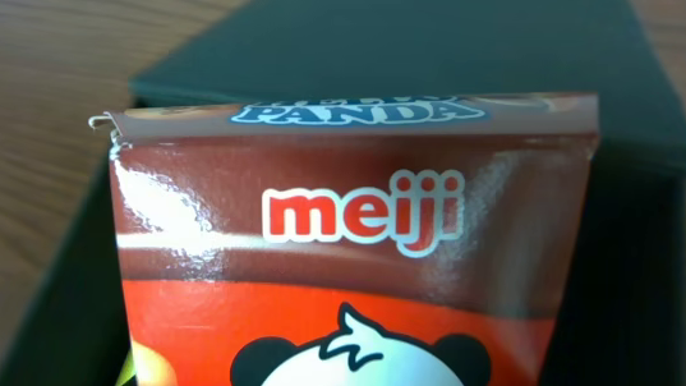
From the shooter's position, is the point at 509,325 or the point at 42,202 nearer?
the point at 509,325

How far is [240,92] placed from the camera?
16.1 cm

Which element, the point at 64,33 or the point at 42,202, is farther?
the point at 64,33

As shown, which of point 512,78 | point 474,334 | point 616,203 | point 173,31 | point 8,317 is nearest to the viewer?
point 474,334

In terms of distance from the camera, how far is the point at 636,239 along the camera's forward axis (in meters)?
0.135

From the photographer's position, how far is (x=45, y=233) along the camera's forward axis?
0.247 meters

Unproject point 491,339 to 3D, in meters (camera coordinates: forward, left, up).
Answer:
(0.056, -0.020, -0.020)

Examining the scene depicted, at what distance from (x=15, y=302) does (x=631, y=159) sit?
0.304 m

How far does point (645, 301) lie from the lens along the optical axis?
0.135m

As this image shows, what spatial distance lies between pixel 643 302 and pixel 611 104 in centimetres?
6.6

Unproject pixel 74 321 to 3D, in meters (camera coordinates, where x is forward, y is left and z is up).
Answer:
(0.140, 0.094, -0.045)

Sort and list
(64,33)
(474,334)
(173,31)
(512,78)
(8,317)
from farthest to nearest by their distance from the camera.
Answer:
(64,33), (173,31), (8,317), (512,78), (474,334)

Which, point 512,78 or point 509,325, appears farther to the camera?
point 512,78

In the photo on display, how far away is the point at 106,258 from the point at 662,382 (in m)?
0.186

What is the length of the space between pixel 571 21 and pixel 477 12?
46 mm

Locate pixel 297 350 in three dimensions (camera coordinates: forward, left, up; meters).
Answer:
(0.056, 0.006, -0.022)

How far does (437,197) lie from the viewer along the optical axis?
2.11 inches

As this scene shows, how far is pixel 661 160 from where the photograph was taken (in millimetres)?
119

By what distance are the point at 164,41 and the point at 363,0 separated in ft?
0.487

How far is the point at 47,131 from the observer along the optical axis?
0.281 m

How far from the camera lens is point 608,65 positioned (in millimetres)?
169

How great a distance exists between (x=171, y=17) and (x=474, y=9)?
0.215 m

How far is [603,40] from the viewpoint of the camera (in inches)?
7.49
